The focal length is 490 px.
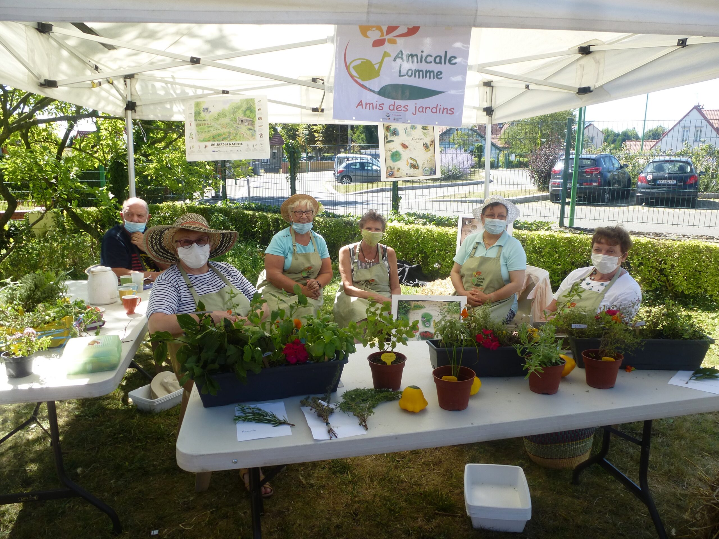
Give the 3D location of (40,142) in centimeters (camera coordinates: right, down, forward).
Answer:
(-532, -212, 819)

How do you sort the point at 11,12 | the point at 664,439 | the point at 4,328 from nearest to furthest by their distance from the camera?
the point at 11,12 → the point at 4,328 → the point at 664,439

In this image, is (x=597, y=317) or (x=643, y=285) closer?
(x=597, y=317)

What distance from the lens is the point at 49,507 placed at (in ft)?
8.45

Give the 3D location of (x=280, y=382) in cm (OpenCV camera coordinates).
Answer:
(-30, 43, 185)

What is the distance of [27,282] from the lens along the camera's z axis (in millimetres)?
2574

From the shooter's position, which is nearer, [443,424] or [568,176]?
[443,424]

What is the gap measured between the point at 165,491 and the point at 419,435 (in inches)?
69.4

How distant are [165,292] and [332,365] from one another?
4.03 feet

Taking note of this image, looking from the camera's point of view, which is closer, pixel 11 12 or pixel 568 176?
pixel 11 12

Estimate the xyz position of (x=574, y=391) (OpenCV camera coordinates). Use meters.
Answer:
(0.88, 0.50, 2.01)

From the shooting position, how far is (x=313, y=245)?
407 cm

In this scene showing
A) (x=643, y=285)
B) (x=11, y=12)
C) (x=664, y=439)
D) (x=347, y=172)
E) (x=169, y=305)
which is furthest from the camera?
(x=347, y=172)

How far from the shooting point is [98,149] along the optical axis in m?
8.62

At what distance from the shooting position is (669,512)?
2508 millimetres

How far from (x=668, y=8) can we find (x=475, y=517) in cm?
228

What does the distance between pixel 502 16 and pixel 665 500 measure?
2.54 m

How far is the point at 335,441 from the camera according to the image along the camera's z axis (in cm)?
162

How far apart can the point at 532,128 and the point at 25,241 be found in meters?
8.37

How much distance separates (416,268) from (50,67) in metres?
5.05

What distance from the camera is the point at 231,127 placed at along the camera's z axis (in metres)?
4.62

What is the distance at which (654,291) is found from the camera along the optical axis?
618cm

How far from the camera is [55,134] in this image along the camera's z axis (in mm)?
8742
